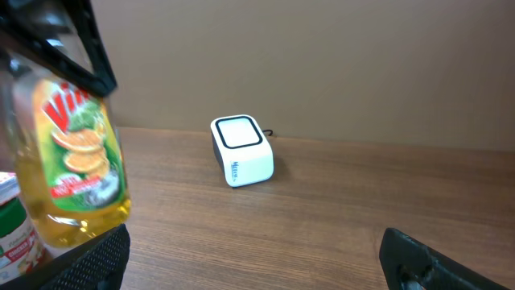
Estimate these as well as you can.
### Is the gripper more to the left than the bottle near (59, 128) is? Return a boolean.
false

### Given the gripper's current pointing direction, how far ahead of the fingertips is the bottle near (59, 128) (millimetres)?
The bottle near (59, 128) is 74 mm ahead.

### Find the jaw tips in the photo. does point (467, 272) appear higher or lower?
Point (467, 272) is lower in the photo.

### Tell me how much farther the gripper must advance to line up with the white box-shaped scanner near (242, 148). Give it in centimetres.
33.0 cm forward.

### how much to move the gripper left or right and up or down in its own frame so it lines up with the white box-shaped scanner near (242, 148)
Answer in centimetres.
Move 2.3 cm left and 12.0 cm down.

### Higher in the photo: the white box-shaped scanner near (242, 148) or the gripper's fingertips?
The white box-shaped scanner near (242, 148) is higher in the photo.

